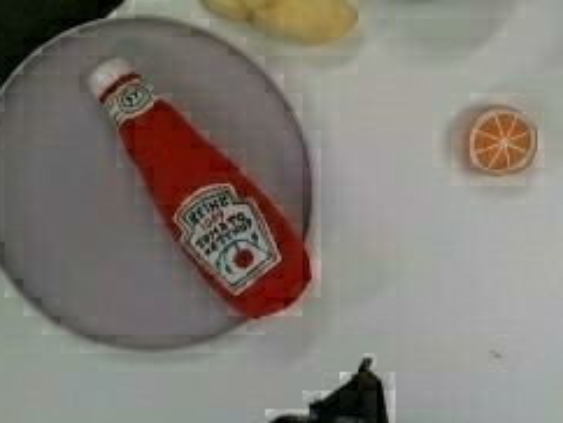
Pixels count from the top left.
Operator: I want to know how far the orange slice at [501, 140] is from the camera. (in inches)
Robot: 21.5 inches
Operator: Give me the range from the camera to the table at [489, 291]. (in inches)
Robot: 21.7 inches
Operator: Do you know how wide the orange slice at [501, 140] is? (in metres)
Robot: 0.053 metres
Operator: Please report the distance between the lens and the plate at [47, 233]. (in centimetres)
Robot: 52.7 centimetres
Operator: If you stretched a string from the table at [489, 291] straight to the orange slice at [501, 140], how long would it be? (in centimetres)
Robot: 11.6 centimetres
